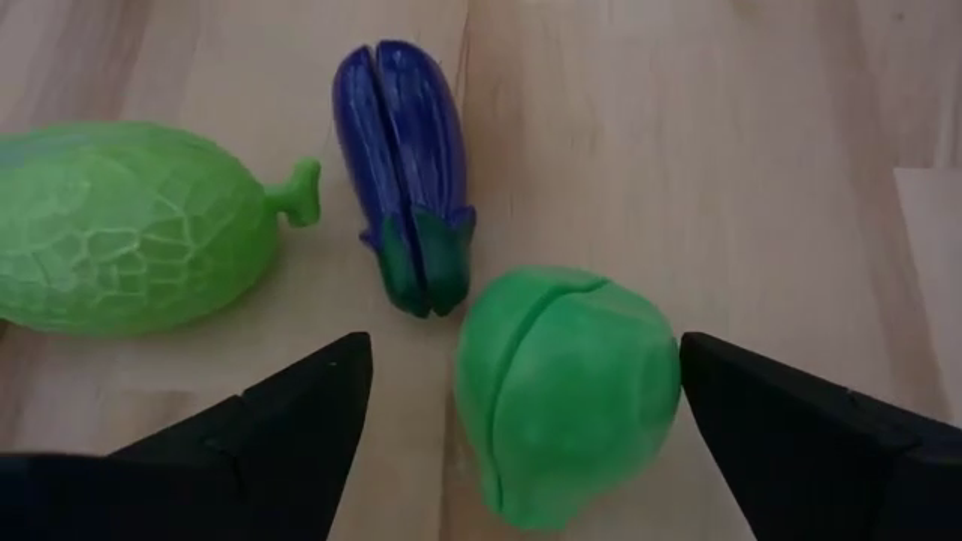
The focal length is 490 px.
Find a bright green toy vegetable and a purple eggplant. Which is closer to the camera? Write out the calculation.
Bright green toy vegetable: pixel (564, 391), depth ≈ 8.8 cm
Purple eggplant: pixel (403, 166), depth ≈ 12.1 cm
Compare the depths: 8.8 < 12.1
Closer: bright green toy vegetable
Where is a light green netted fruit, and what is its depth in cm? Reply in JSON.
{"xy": [128, 226], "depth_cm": 10.2}
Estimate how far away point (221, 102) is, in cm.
15.9
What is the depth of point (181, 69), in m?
0.164
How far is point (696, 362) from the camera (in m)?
0.100
